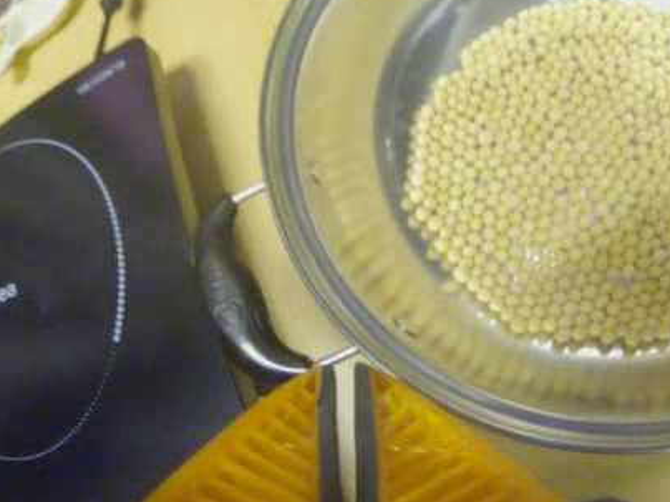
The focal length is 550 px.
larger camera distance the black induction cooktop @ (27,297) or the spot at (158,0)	the spot at (158,0)
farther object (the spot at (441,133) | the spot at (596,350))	the spot at (441,133)
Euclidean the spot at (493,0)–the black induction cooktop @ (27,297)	29.0 centimetres
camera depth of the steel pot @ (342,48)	21.4 centimetres
